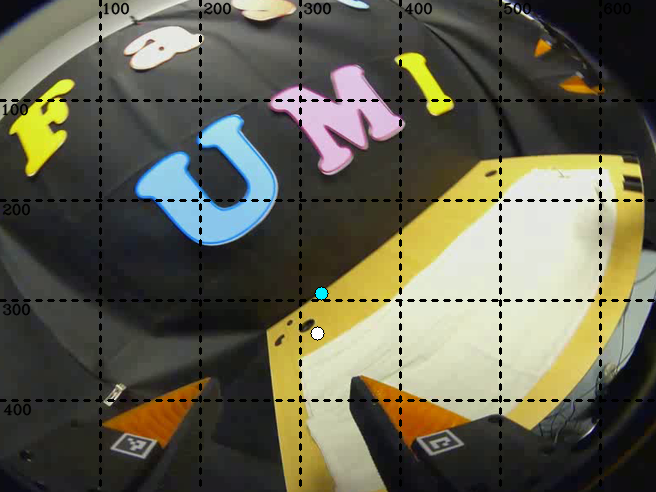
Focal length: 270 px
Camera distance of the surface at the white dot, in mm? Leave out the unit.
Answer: 689
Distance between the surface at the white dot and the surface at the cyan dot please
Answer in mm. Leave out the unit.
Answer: 230
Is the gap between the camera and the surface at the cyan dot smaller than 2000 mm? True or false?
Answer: true
